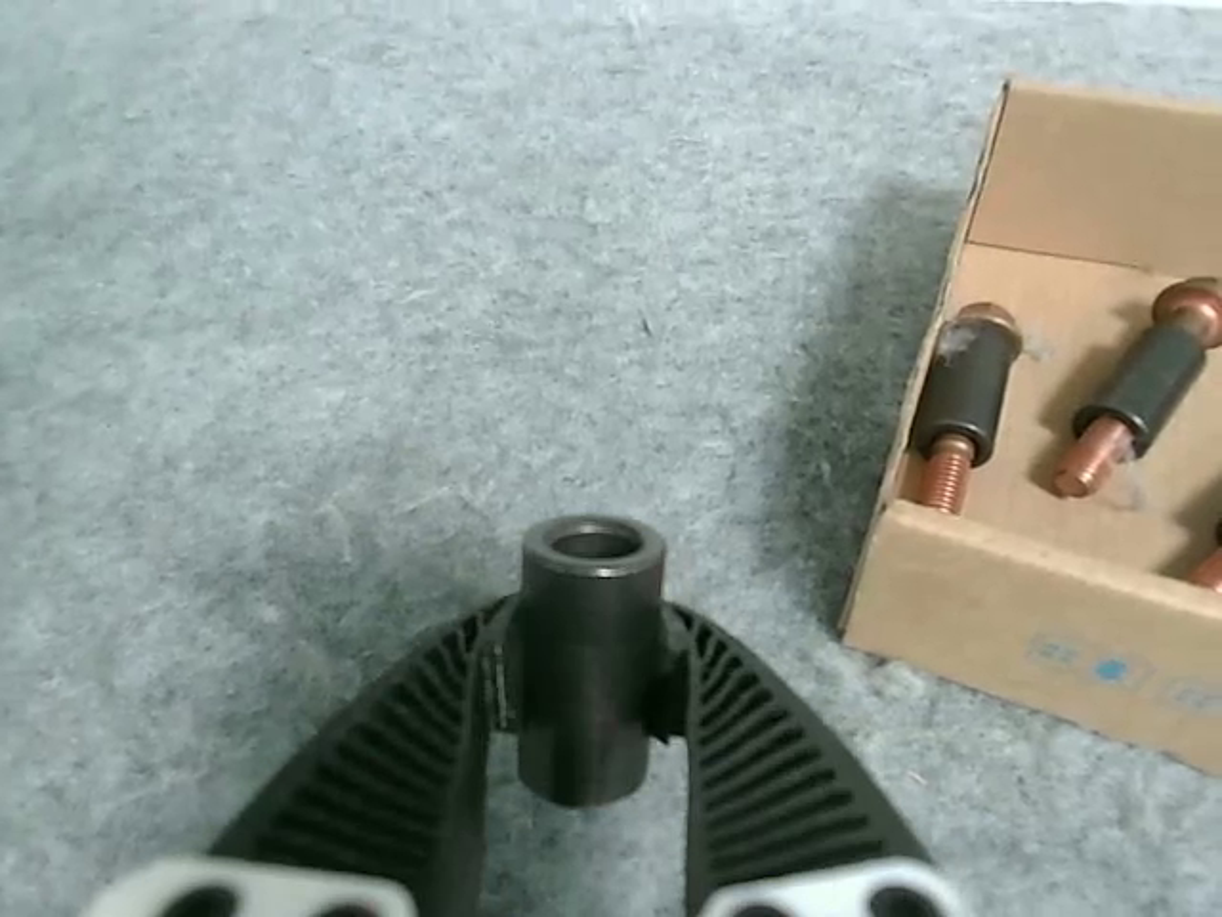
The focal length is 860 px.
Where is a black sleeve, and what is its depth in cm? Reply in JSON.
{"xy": [587, 648], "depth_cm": 11.3}
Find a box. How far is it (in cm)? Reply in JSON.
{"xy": [1032, 602], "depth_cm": 14.5}
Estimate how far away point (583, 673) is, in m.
0.114
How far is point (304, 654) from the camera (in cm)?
19.6
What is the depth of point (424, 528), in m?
0.215
